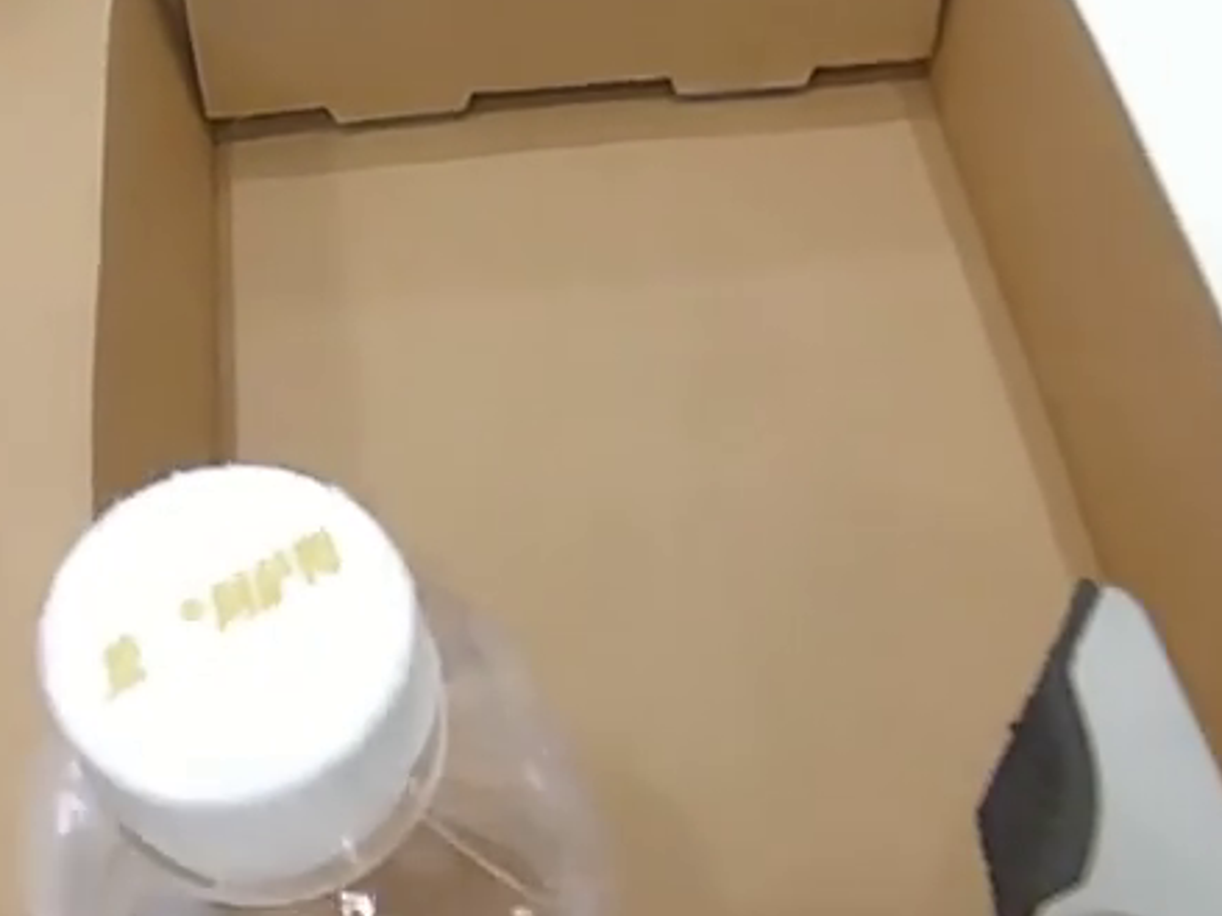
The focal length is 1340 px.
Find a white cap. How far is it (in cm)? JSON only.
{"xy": [240, 669], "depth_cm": 9.9}
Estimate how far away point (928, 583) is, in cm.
30.1
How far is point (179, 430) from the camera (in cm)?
30.0
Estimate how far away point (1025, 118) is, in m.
0.319
